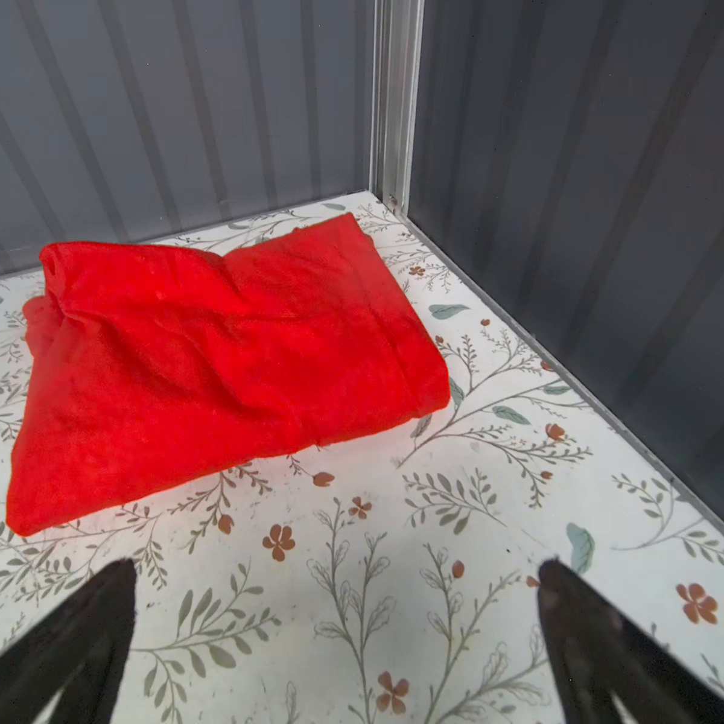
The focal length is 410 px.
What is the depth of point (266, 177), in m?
0.465
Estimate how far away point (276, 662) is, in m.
0.178
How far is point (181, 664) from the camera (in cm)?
17.9
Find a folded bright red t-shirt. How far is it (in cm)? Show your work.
Pixel: (218, 376)
Opposite edges: (27, 394), (398, 284)
Span in the image = √((398 - 27)² + (394 - 284)²) = 387 px
Physical span ≈ 24.7 cm
Distance from the camera = focal length × physical span / span in the image = 410 × 24.7 / 387 = 26.2 cm
